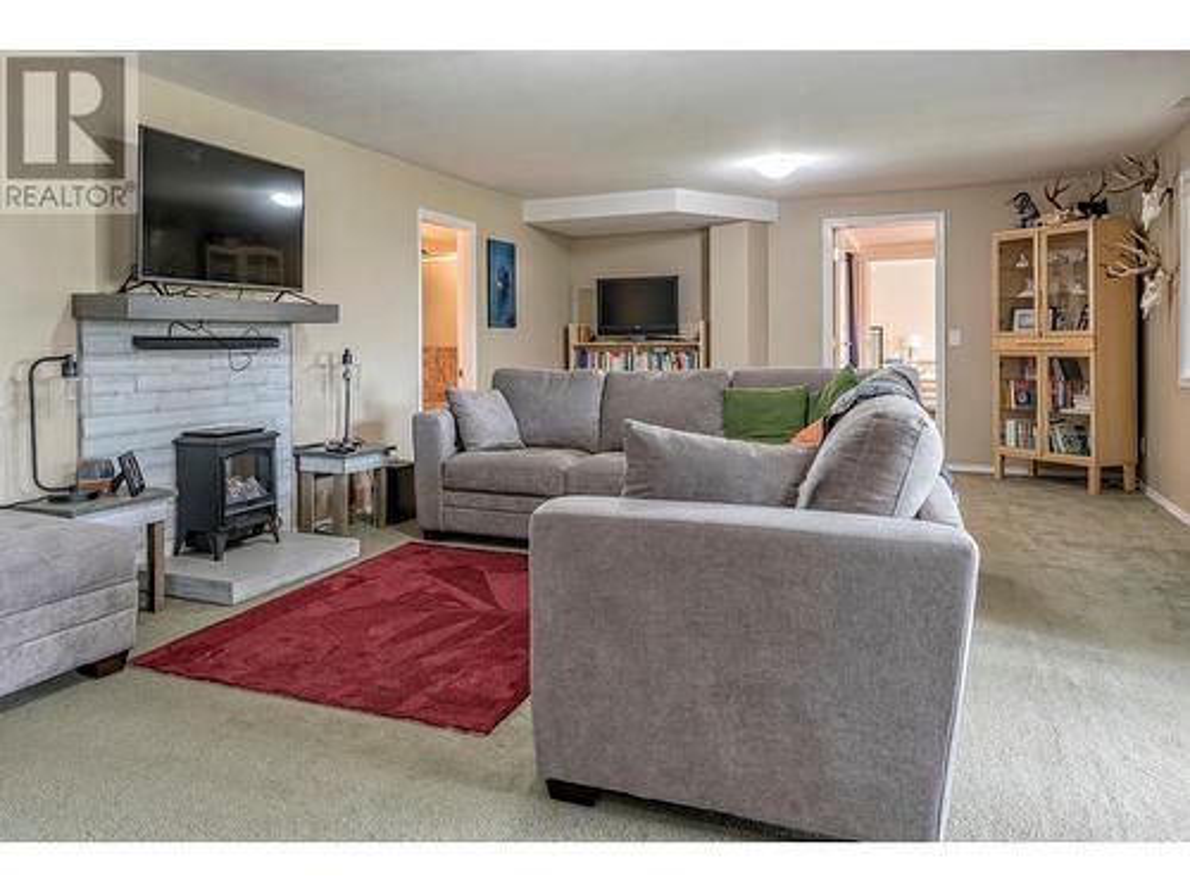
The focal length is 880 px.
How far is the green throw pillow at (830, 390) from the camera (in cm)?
396.1
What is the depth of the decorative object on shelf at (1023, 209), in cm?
669.5
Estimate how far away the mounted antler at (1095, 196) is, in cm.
625.8
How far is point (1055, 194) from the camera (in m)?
6.650
